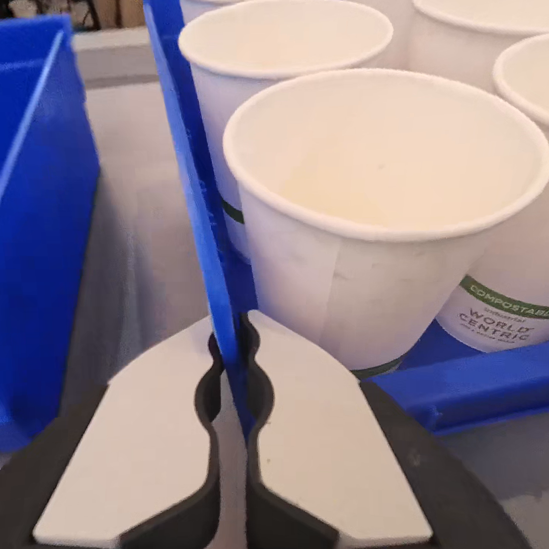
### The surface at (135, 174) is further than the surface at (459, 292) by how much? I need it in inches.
6.4 inches

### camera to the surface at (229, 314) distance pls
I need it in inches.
4.3 inches

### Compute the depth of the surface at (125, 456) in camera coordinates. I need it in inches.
2.7 inches

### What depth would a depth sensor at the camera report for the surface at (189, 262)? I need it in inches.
11.1 inches

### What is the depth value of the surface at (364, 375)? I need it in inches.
6.2 inches

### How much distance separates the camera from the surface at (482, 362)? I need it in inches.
5.7 inches

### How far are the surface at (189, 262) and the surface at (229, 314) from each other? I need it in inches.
7.0 inches

